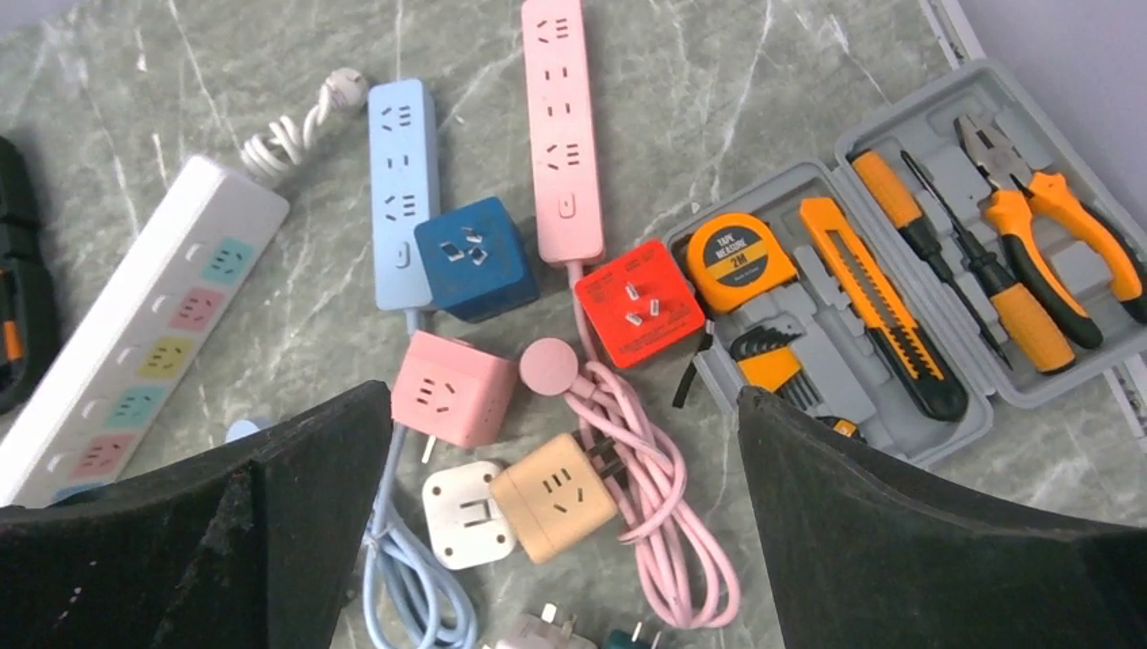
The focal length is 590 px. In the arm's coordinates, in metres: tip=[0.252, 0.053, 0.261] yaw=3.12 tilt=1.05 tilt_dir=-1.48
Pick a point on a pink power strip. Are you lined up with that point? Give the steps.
Pink power strip: at (567, 199)
Spot straight below the gripper: (645, 412)
Offset right in the picture: about -0.050 m
Offset up in the picture: about 0.143 m
Picture right, in the arm's axes = (cos(yaw), sin(yaw)) = (cos(3.12), sin(3.12)) = (-1.000, 0.022)
Picture up, in the arm's axes = (-sin(yaw), cos(yaw)) = (-0.022, -1.000)
Move = offset right * picture right + offset up * picture up = -0.050 * (-1.000, 0.022) + 0.143 * (-0.022, -1.000) = (0.047, -0.144) m
Goal = tip + move = (0.252, 0.053) + (0.047, -0.144) = (0.299, -0.091) m
Distance to move = sqrt(0.047^2 + (-0.144)^2) = 0.151 m
Lined up (within 0.02 m)? 0.151 >= 0.02, so no
